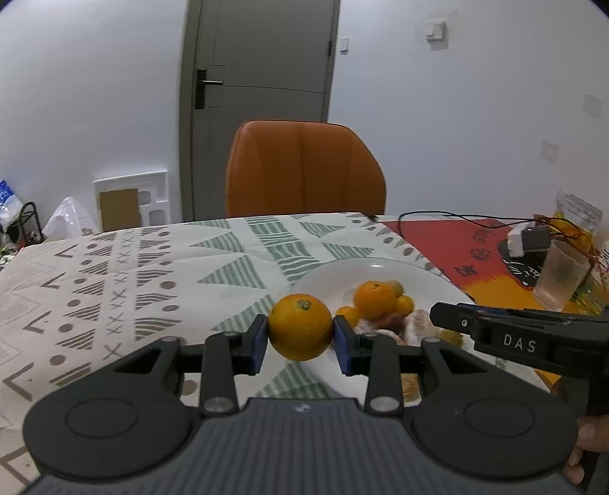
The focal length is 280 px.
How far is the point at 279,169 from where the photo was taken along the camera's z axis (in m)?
0.71

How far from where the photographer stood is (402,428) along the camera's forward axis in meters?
0.05

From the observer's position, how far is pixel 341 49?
52.82 inches

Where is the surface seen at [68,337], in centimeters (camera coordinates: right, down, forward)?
(-23.5, 8.3, 20.3)

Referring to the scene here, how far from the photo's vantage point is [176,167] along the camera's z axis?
144.8 cm

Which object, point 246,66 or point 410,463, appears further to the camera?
point 246,66

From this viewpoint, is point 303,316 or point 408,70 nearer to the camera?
point 303,316

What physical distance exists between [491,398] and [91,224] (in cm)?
174.3

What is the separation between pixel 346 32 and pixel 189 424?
6.009 feet

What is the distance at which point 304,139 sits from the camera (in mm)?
756

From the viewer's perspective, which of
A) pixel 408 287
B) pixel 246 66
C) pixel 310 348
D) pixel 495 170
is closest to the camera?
pixel 310 348

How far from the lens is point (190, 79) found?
1230 millimetres

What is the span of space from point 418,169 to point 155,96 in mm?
1374

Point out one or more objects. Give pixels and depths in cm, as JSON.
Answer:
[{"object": "table", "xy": [114, 266], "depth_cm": 31.9}]

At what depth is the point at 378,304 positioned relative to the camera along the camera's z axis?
271mm

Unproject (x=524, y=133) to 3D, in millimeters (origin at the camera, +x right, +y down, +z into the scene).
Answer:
(647, -350, 576)

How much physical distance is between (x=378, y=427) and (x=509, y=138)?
92.7 centimetres

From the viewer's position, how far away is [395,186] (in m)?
1.20
